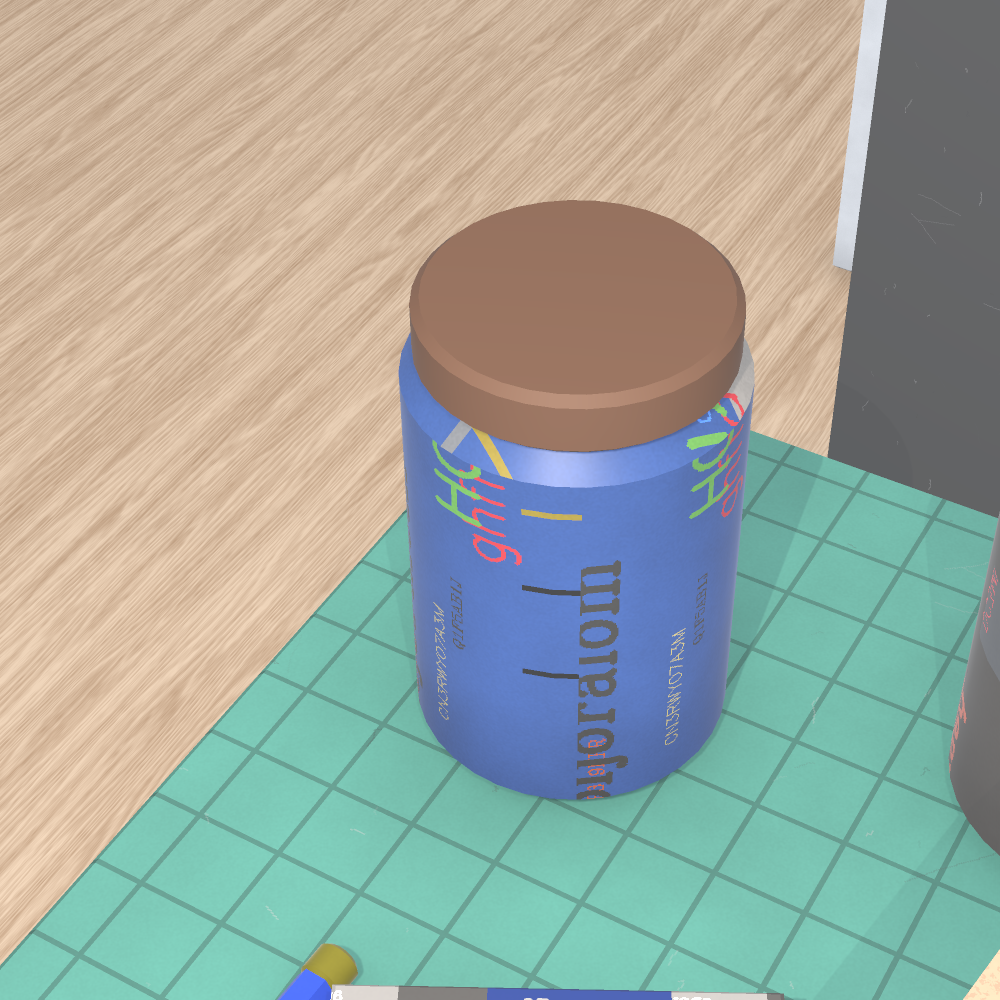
Range to the jar near 574,493?

16.1 in

Give me the range from the camera to pixel 488,335.

16.2 in

Length of the straight line joining pixel 605,421 and the jar near 574,493?

0.7 in

Which has the larger distance to the camera, pixel 242,296 or pixel 697,241?

pixel 242,296

At what distance from the camera does pixel 605,421 appear?

15.8 in

Is pixel 208,86 set back farther from the camera than pixel 453,656? Yes or no?

yes

If I drew a straight line from pixel 242,296 to pixel 488,335, how long would it be?

65.7 in

